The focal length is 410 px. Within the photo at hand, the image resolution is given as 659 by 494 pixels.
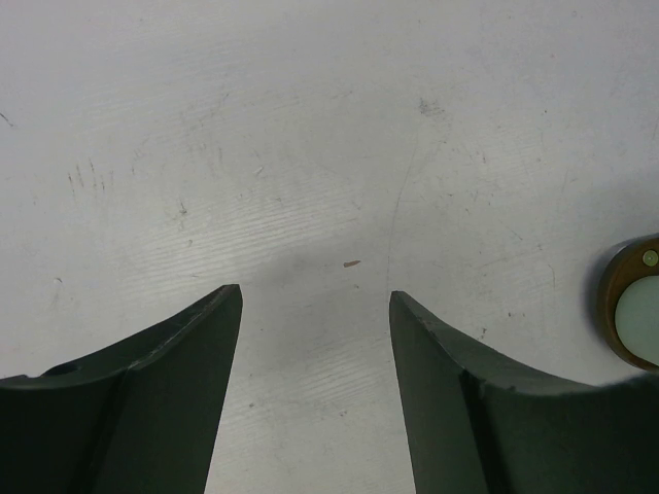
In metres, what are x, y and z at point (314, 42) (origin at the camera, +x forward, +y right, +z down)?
(0.292, -0.009, -0.152)

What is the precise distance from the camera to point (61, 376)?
0.068m

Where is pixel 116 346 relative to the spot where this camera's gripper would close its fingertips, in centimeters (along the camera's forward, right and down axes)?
(-5.9, -4.2, 0.4)

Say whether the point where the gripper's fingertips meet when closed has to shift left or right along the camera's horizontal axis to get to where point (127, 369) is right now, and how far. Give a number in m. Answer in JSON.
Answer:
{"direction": "left", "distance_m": 0.032}

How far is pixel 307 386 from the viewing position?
0.292 m

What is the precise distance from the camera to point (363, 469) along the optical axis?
0.295 metres

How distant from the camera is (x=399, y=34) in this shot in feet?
0.979

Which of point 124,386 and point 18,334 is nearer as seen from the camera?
point 124,386

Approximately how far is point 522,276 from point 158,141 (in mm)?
285

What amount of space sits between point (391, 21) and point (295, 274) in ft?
0.657

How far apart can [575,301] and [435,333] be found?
10.67 inches

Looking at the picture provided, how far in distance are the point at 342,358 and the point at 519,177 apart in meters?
0.191

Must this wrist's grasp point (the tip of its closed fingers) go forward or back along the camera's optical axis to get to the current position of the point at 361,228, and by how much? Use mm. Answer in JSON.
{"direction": "forward", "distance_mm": 146}

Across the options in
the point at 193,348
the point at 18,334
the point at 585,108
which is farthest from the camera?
the point at 585,108

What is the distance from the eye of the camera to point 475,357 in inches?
3.32

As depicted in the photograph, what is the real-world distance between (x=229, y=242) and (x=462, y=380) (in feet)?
0.777

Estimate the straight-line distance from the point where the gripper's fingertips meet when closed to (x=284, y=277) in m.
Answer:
0.143

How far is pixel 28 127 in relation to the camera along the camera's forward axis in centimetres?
27.3

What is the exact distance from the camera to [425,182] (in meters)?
0.300

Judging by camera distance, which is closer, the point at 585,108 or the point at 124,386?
the point at 124,386

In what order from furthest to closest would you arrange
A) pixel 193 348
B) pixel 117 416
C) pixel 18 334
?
1. pixel 18 334
2. pixel 193 348
3. pixel 117 416

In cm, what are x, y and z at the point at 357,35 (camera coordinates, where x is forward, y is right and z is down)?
(29.5, 2.2, -15.9)

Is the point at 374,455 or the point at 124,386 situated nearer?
the point at 124,386

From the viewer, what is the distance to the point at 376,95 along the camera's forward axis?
0.297 metres

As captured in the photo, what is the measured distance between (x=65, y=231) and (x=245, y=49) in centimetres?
17.8

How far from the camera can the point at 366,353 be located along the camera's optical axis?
29.6cm

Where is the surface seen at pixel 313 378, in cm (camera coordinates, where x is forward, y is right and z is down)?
(29.2, -1.0, 9.1)
